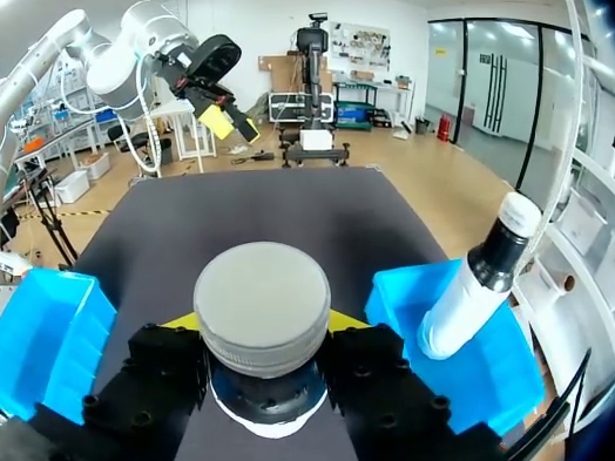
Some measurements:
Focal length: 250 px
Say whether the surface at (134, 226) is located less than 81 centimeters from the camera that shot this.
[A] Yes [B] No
A
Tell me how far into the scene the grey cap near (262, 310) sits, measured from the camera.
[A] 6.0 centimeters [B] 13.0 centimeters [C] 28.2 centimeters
A
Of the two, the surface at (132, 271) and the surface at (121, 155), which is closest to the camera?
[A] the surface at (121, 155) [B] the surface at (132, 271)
B
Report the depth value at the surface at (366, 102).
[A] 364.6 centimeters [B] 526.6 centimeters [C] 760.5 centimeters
A
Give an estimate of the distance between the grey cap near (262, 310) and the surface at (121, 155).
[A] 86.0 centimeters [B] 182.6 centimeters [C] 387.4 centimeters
C
